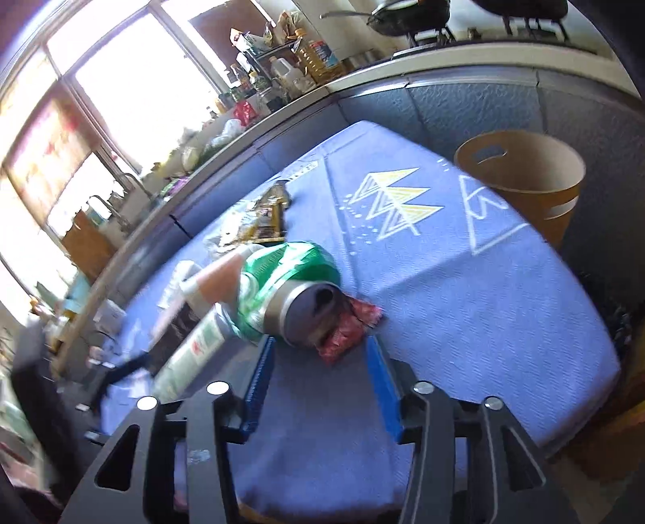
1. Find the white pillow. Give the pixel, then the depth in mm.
White pillow not found
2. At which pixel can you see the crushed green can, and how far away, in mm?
<281, 290>, 157 mm
